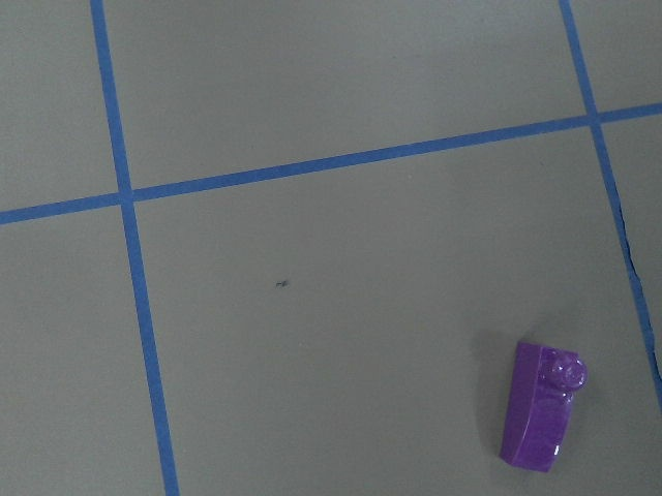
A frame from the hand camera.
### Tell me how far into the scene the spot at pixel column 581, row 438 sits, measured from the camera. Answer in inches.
15.3

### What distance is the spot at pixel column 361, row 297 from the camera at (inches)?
15.2

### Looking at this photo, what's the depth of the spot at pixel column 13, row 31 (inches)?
15.2

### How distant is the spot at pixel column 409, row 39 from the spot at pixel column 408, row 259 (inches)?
7.5

